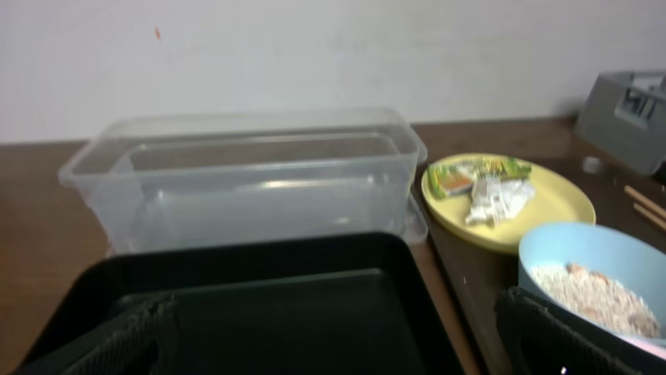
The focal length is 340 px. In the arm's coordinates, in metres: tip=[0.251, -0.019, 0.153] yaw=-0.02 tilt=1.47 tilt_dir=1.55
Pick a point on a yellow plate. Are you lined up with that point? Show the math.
Yellow plate: at (560, 203)
Spot straight below the gripper: below the picture
Gap right in the picture ≈ 0.270 m
Gap up in the picture ≈ 0.266 m
Picture right, in the arm's axes = (cos(yaw), sin(yaw)) = (cos(-0.02), sin(-0.02)) = (1.000, -0.020)
Picture up, in the arm's axes = (-sin(yaw), cos(yaw)) = (0.020, 1.000)
Move = gap right × picture right + gap up × picture up = 0.270 × (1.000, -0.020) + 0.266 × (0.020, 1.000) = (0.275, 0.261) m
Target = tip + move = (0.251, -0.019) + (0.275, 0.261) = (0.526, 0.242) m
Length of the move = √(0.275² + 0.261²) = 0.379 m
Lined up (within 0.02 m)? 0.379 ≥ 0.02, so no
